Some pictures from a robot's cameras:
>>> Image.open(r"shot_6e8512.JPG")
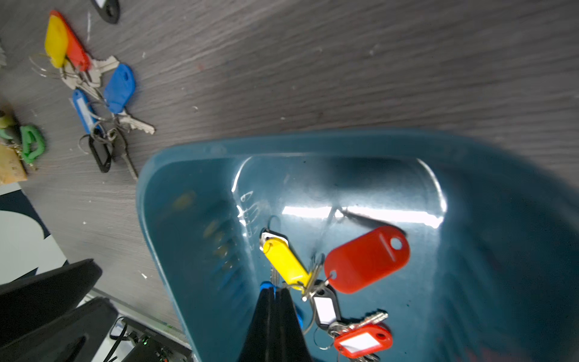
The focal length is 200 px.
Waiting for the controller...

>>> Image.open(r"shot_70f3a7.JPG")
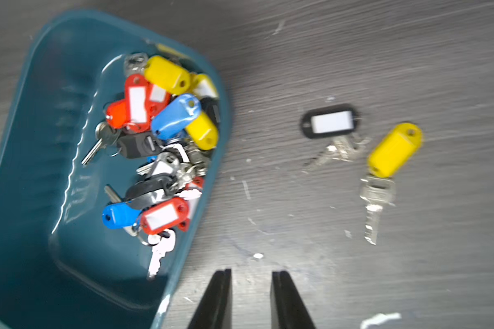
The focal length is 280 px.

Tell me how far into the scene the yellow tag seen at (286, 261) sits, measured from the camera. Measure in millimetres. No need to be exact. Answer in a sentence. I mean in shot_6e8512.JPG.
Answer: The range from the camera to the yellow tag seen at (286, 261) is 161 millimetres.
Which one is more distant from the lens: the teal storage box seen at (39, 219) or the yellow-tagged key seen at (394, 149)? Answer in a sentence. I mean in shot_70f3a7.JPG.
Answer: Ranking the teal storage box seen at (39, 219) and the yellow-tagged key seen at (394, 149) by depth, the farther comes out as the teal storage box.
